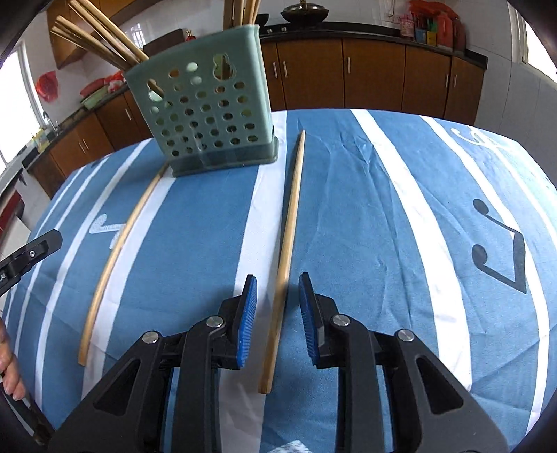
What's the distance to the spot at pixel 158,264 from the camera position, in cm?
15.7
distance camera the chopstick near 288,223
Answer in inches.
6.3
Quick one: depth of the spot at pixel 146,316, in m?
0.128
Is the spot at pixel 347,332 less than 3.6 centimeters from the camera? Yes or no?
No.
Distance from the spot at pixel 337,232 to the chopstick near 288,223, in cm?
3.7
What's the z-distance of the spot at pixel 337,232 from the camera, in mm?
154
